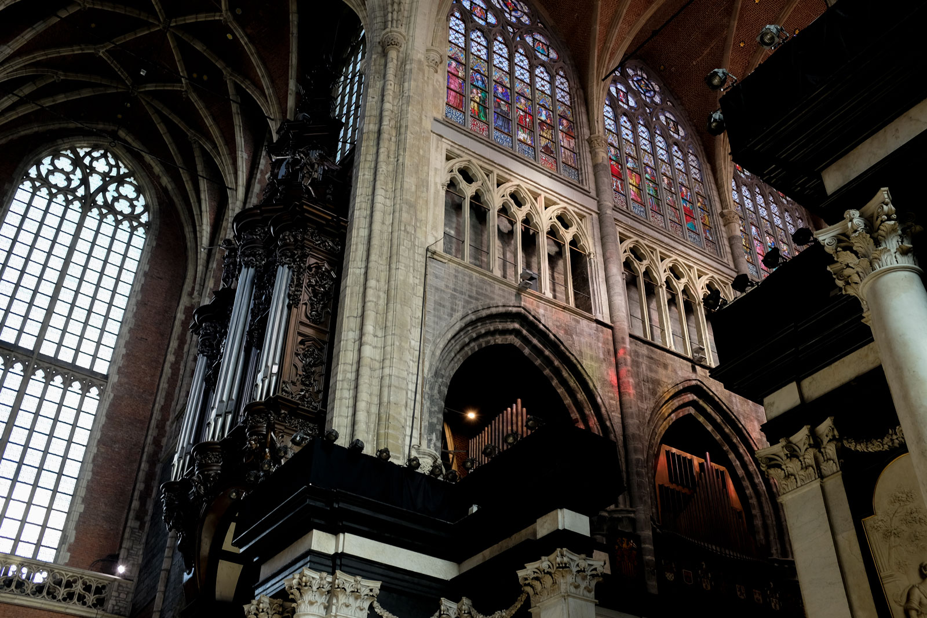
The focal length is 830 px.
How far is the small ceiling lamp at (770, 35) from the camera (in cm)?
688.7
